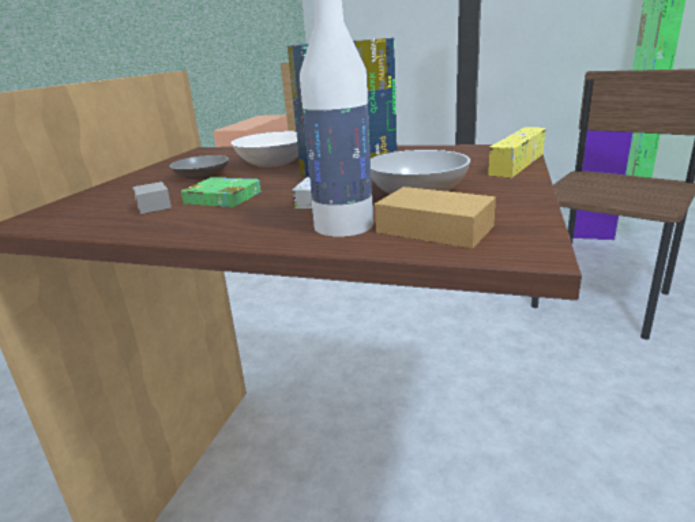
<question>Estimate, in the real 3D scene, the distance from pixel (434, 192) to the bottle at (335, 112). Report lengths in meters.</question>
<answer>The direct distance between pixel (434, 192) and the bottle at (335, 112) works out to 0.160 m.</answer>
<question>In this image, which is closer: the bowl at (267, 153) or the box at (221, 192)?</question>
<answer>Out of the bowl at (267, 153) and the box at (221, 192), closest to the camera is the box.</answer>
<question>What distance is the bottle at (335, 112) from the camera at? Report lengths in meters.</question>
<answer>The depth of the bottle at (335, 112) is 0.514 m.</answer>
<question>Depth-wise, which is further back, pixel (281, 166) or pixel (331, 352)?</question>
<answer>In terms of distance to the camera, between pixel (281, 166) and pixel (331, 352) the larger belongs to pixel (331, 352).</answer>
